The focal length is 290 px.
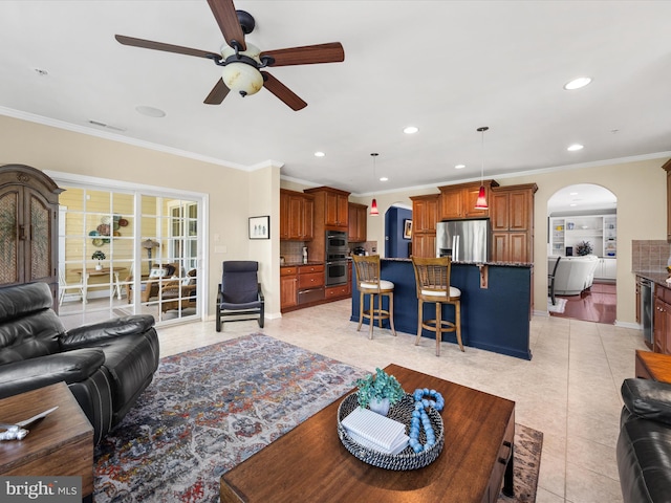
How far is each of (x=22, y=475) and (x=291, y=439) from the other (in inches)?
34.2

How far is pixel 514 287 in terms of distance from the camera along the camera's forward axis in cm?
328

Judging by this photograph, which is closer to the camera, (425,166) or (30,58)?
(30,58)

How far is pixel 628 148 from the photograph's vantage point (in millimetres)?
4023

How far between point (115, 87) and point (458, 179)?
5650 millimetres

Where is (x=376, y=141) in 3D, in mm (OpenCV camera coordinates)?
(572, -1512, 3971)

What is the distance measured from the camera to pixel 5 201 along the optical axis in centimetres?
273

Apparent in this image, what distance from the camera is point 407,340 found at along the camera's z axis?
12.6 ft

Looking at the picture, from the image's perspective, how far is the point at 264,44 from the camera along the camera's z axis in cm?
208

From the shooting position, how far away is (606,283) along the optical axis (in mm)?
9344

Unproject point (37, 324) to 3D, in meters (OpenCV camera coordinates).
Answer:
(-2.11, 0.52, 2.04)

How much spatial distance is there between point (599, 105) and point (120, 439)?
4.86 meters

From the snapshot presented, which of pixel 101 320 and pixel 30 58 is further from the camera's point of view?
pixel 101 320

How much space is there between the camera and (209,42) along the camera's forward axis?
2059 millimetres

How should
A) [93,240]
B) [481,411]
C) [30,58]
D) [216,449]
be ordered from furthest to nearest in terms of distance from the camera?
[93,240]
[30,58]
[216,449]
[481,411]

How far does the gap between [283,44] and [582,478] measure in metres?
3.25

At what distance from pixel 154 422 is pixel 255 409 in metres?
0.67

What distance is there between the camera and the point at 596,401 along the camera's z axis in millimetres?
2316

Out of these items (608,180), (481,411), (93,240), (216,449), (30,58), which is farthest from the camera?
(608,180)

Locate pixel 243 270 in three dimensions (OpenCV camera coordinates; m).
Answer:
(-1.49, 0.32, 4.69)

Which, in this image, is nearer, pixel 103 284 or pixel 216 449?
pixel 216 449

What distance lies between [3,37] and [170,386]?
2.85 m

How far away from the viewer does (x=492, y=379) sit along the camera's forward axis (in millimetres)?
2697
